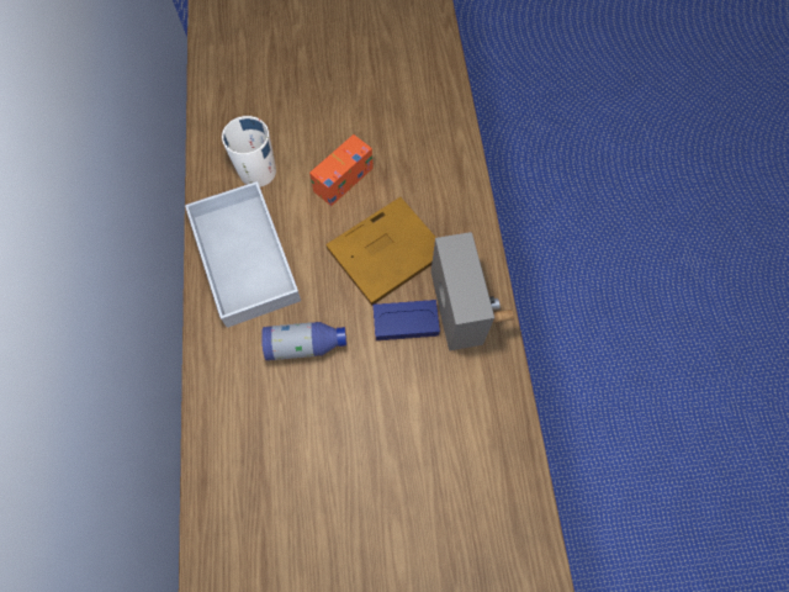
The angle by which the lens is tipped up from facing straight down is 23 deg.
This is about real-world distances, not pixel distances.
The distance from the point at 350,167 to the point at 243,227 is 213 mm.
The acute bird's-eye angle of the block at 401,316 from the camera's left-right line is 5 deg.
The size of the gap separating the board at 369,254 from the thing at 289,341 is 63 mm.
